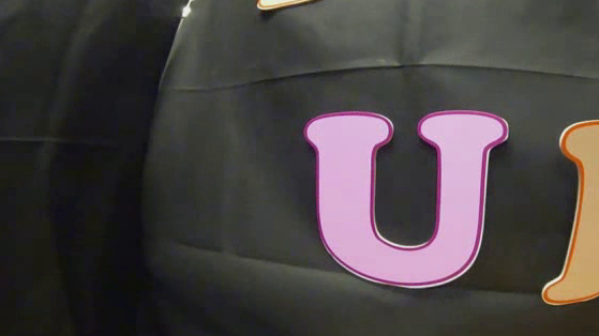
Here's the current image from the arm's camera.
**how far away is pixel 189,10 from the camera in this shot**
77.8 cm

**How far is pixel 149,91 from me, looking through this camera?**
75.4 cm

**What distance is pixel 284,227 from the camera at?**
56.1 cm

